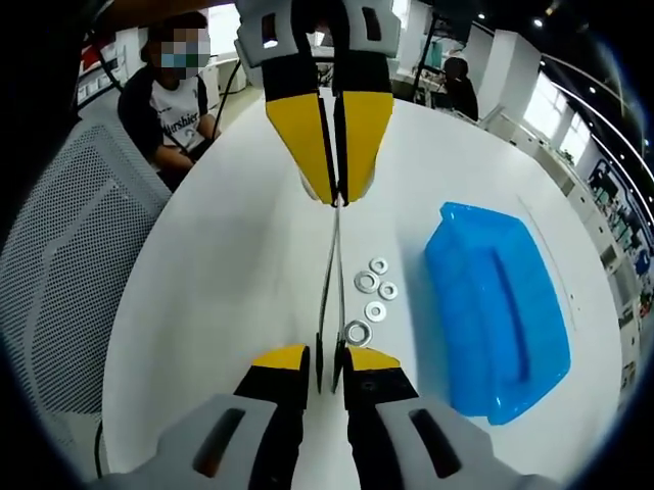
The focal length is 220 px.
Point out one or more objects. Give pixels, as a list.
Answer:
- person [178, 92]
- grey mesh chair [72, 255]

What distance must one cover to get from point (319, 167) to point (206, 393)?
5.89 inches

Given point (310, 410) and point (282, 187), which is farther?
point (282, 187)

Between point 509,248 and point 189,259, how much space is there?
1.045ft

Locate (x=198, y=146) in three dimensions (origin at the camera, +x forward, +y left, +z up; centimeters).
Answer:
(67.0, 51.4, 41.1)

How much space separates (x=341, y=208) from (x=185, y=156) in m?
0.71

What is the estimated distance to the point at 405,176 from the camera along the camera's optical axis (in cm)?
26.3

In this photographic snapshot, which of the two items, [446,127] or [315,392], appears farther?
[446,127]

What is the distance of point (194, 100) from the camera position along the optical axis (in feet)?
1.77

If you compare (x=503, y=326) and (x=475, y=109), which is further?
(x=475, y=109)

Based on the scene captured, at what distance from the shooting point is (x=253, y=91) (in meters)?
3.03

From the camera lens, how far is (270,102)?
6.5cm

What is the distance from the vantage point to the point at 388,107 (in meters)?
0.07

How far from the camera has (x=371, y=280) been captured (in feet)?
0.55

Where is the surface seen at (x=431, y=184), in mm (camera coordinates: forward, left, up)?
(260, -139, 89)

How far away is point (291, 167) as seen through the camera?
0.25 metres

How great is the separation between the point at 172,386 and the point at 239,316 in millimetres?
78

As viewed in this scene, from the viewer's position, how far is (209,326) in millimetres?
131
